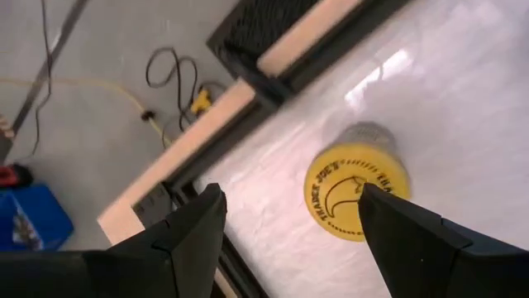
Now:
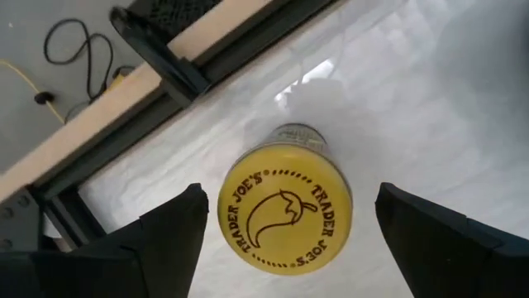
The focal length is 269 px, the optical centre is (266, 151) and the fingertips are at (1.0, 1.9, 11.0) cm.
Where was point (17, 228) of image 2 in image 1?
[156, 213]
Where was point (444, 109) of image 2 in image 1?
[514, 96]
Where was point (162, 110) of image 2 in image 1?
[255, 117]
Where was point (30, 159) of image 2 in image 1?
[160, 162]
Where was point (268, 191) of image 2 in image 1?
[343, 175]
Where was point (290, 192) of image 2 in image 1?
[360, 177]
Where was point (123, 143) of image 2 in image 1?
[225, 146]
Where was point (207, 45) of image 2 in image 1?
[290, 58]
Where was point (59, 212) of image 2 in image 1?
[182, 200]
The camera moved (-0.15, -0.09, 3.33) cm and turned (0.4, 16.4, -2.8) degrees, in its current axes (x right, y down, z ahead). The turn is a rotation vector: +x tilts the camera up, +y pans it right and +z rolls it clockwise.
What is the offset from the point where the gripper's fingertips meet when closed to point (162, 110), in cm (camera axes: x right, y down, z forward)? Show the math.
Match in image 1: (255, 117)
Lens distortion: small, but there's too little parallax to triangulate reliably
Depth by eye ≈ 18.6 cm
Right of the camera = (x - centre x) × depth / focal length = (162 - 266) × 18.6 / 269 = -7.2 cm
Down from the camera = (y - centre y) × depth / focal length = (110 - 151) × 18.6 / 269 = -2.8 cm
Offset = (right, down, depth) - fingertips = (-7.2, -2.8, 18.6) - (1.0, 1.9, 11.0) = (-8.2, -4.7, 7.6) cm
Is that point where the fingertips would close? no
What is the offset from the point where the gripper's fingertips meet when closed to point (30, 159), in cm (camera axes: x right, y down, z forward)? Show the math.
Match in image 1: (160, 162)
Lens distortion: small, but there's too little parallax to triangulate reliably
Depth by eye ≈ 19.5 cm
Right of the camera ≈ -17.4 cm
Down from the camera ≈ 0.6 cm
Offset = (right, down, depth) - fingertips = (-17.4, 0.6, 19.5) - (1.0, 1.9, 11.0) = (-18.4, -1.3, 8.5) cm
Is that point where the fingertips would close? no
